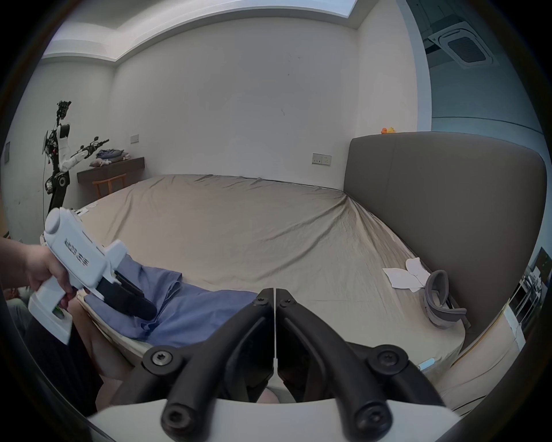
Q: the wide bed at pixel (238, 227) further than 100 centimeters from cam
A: no
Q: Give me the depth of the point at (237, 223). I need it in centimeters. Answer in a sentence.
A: The camera is separated from the point at (237, 223) by 64.5 centimeters.
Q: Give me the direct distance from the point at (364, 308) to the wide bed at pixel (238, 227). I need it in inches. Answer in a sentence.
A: The segment joining the point at (364, 308) and the wide bed at pixel (238, 227) has a length of 19.4 inches.
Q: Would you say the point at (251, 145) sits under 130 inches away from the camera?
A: yes
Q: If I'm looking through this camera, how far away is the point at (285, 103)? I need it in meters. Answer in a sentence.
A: The point at (285, 103) appears at a camera distance of 1.204 meters.
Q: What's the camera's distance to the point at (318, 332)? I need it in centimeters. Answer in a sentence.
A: The distance between the lens and the point at (318, 332) is 5.9 centimeters.
